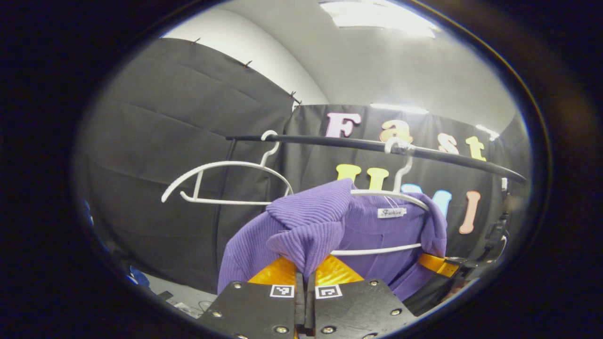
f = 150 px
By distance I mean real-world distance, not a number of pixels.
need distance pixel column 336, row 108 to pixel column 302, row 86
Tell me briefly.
96.2 cm or so.
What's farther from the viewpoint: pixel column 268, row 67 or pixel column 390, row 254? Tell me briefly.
Farther: pixel column 268, row 67
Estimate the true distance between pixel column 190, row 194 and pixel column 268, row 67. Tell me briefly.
Straight line: 155.9 cm.
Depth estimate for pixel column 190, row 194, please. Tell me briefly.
I'd say 70.3 cm.
